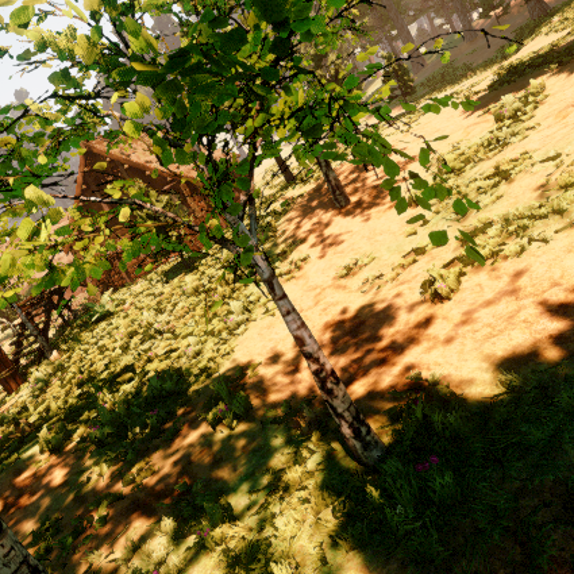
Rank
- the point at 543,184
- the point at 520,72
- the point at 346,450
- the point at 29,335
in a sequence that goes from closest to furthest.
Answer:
the point at 346,450 → the point at 543,184 → the point at 520,72 → the point at 29,335

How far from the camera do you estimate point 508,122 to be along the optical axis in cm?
1049

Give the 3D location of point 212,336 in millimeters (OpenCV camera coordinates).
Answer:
(-1678, 1066, 9495)

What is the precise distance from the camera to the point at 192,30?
1664 mm

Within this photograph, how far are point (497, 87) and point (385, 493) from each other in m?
13.5

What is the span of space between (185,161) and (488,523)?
3.14 m

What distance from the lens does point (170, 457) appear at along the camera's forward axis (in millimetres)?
6080

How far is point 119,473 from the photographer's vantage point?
613cm

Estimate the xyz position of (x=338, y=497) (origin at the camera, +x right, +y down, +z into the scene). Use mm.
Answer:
(427, 1851, 4061)

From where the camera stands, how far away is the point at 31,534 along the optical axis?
586cm

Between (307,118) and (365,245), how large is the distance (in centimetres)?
746

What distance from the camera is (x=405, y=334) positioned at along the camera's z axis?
5.97 meters

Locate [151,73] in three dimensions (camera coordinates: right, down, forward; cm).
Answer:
(-54, -85, 161)

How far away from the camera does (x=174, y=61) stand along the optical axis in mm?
1454

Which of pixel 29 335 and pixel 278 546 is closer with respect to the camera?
pixel 278 546

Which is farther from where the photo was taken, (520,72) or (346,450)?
(520,72)

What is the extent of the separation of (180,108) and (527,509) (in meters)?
3.38

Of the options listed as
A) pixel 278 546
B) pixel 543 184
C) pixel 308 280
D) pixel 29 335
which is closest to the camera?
pixel 278 546

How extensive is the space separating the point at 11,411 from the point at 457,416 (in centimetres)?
1115

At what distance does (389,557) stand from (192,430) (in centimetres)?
378

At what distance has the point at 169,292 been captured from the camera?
538 inches

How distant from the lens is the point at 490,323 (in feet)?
16.8

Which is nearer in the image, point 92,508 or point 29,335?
point 92,508
